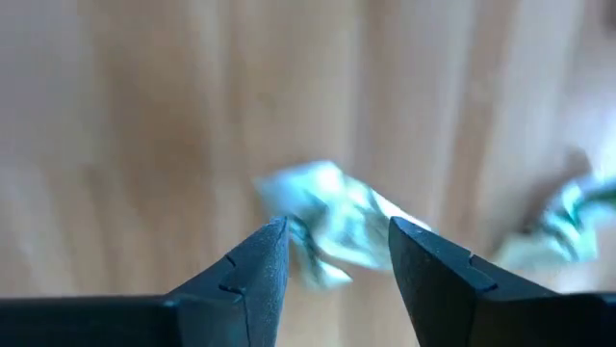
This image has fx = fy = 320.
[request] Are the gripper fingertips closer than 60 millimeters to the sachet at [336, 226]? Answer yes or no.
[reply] Yes
